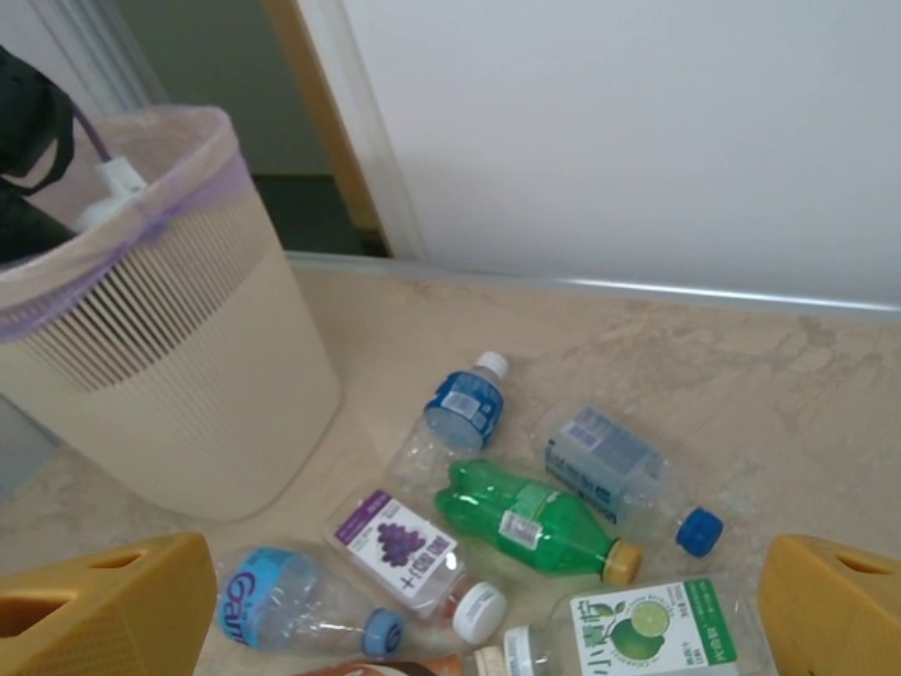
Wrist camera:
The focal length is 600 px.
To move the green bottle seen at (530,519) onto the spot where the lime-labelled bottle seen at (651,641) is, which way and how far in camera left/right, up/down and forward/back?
right by 7.0 centimeters, down by 5.9 centimeters and back by 6.0 centimeters
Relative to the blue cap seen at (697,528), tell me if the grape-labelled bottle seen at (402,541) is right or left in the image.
left
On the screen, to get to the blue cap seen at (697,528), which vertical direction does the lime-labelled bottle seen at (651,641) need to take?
up
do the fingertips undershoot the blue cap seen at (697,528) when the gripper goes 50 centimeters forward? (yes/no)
no
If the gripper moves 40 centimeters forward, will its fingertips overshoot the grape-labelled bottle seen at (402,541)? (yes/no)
yes
